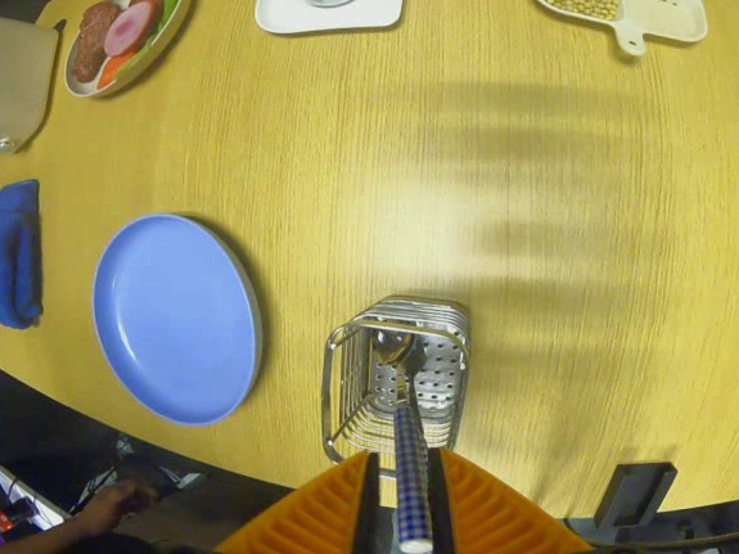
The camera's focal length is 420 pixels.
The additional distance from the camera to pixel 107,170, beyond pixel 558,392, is 106 millimeters.
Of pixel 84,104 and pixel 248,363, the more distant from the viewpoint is pixel 84,104.
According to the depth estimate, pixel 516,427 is 295 millimeters from the camera.
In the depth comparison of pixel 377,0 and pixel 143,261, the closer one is pixel 377,0.
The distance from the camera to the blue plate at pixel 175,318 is 369 millimeters.
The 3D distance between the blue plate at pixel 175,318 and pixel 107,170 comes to 211 millimeters.
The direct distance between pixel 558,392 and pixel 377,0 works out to 392 millimeters.
